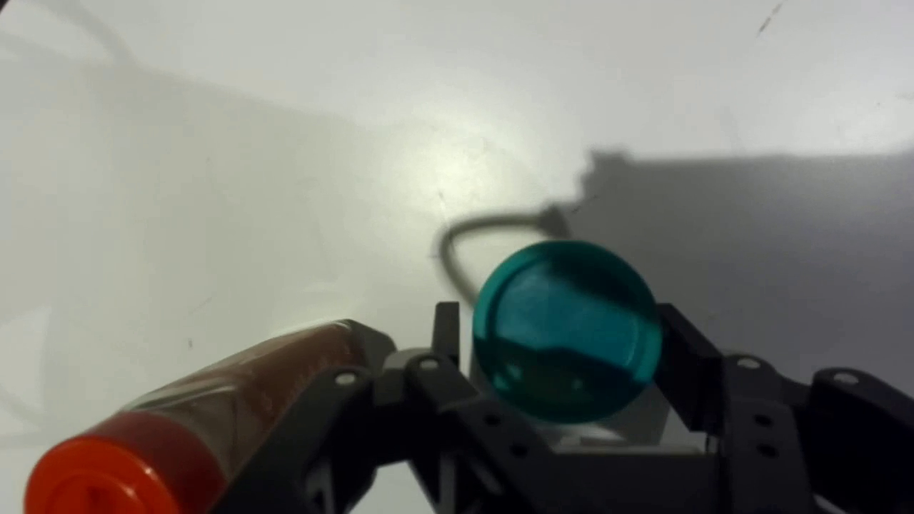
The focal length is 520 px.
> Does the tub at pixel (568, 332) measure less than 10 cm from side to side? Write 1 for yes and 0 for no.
1
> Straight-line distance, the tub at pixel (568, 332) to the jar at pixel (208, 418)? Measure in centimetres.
Looks like 9.5 cm.
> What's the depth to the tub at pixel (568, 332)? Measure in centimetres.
14.3 cm from the camera.
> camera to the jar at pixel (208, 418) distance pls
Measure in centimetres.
About 13.1 cm.
